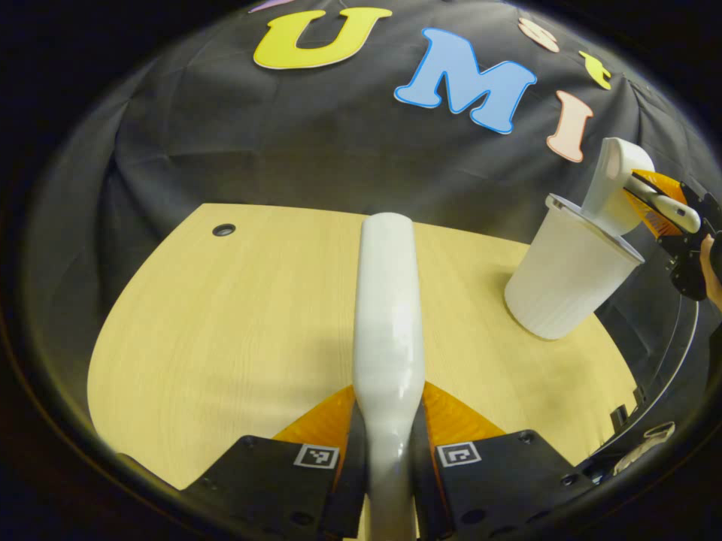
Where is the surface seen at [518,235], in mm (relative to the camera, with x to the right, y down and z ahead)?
(651, -170, 838)

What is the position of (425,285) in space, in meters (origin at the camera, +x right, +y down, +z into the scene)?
(0.133, 0.035, 0.486)

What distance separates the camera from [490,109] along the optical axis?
1.642ft

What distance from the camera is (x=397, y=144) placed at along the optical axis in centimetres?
58.9

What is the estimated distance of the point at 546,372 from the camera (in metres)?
0.324

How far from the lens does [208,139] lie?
1.623ft

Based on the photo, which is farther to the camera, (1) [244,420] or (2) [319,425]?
(1) [244,420]

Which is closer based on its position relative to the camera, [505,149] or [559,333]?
[559,333]

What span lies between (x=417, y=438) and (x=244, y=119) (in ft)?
2.535

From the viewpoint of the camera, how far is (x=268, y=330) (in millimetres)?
334

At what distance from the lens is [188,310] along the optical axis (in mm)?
322

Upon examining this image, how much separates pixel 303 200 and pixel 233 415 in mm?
633

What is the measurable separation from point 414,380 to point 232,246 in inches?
19.62

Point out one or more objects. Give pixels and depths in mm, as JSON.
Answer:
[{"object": "black cloth wall", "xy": [280, 143], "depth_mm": 551}, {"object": "broom", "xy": [388, 315], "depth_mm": 121}]

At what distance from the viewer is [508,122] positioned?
526 millimetres

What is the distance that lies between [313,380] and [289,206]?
0.571 meters

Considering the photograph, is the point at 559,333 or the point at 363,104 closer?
the point at 559,333

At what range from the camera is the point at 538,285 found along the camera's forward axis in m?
0.380
